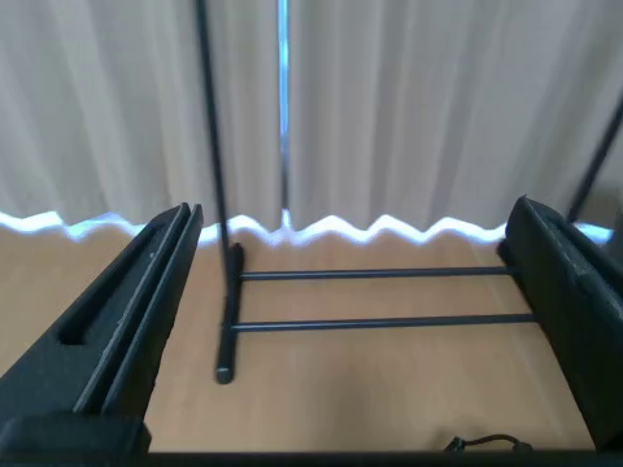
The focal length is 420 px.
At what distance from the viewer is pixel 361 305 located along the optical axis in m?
1.021

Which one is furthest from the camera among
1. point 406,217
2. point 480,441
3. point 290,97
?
point 406,217

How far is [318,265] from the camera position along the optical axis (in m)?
1.137

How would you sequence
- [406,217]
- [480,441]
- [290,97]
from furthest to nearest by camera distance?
[406,217] > [290,97] > [480,441]

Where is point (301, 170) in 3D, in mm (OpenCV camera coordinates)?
(-26, -162, 1097)

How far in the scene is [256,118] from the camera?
1.023 metres

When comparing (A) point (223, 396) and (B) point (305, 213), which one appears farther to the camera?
(B) point (305, 213)

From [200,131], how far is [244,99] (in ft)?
0.437

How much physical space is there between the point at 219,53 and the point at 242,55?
0.049m

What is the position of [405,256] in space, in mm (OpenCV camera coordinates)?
(257, 62, 1167)

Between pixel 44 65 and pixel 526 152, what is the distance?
3.772 ft

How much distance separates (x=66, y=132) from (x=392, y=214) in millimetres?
872

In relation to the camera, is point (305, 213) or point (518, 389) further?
point (305, 213)

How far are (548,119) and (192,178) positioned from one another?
887mm

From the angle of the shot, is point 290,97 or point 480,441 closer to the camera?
point 480,441

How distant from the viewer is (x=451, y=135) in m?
1.024

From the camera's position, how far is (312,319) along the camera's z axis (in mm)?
987

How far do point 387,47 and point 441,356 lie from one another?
0.678 meters

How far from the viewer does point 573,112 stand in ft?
3.236

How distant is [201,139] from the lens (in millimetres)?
1045

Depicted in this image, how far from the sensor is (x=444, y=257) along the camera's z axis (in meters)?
1.162

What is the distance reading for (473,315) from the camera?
980mm

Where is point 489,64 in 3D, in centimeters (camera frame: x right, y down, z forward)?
(40.1, -38.1, 94.5)
